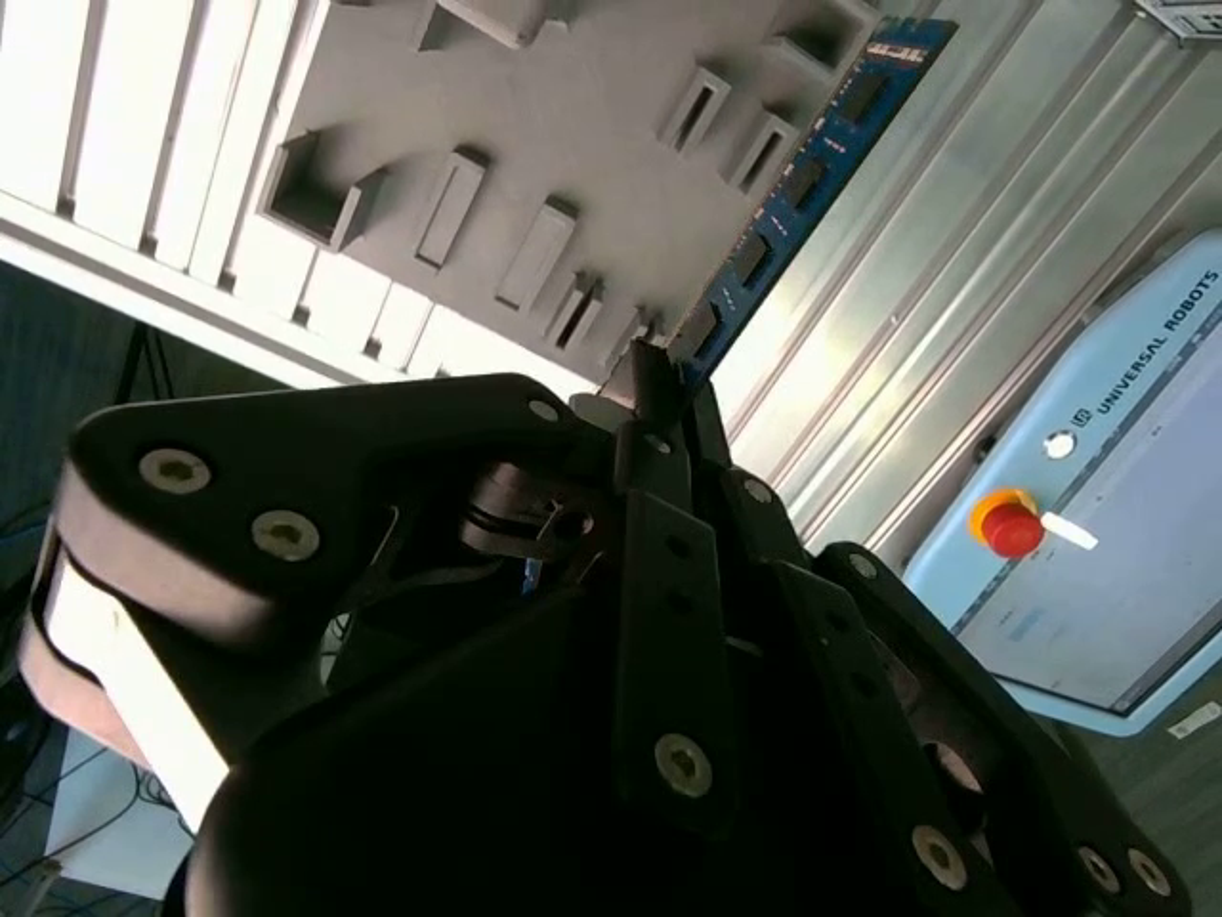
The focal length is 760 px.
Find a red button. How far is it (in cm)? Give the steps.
Pixel: (1012, 526)
Edge pixels: (992, 510), (1033, 551)
Size in pixels = sqrt((1033 - 992)**2 + (551 - 510)**2) = 58 px
Actual size ~ 2.9 cm
Depth = focal length * actual size / size in pixels = 760 * 2.9 / 58 = 38.0 cm
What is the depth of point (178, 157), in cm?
35.7
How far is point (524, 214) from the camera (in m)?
0.36
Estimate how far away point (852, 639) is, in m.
0.10
